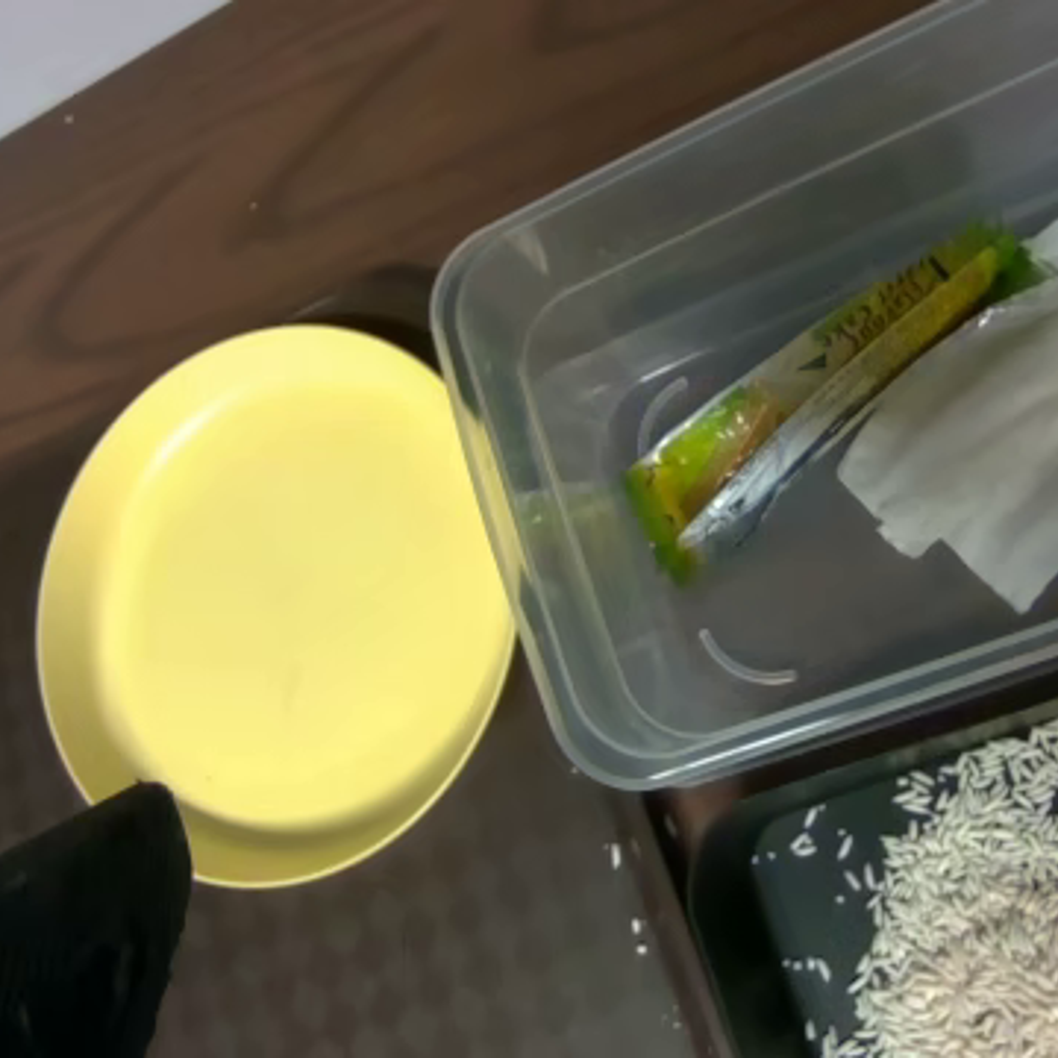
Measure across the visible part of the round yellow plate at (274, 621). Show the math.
True size ≈ 18.6 cm
Edges: (190, 360), (338, 868)
Size in the image = √((338 - 190)² + (868 - 360)²) = 529 px
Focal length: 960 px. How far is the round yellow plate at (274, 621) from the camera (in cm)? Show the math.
Distance = focal length · true size / size in the image = 960 · 18.6 / 529 = 33.8 cm
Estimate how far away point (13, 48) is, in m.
0.384
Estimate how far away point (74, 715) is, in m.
0.331
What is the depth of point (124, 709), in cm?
33.9
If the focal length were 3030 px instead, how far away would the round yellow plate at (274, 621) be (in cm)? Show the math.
Distance = focal length · true size / size in the image = 3030 · 18.6 / 529 = 106.5 cm
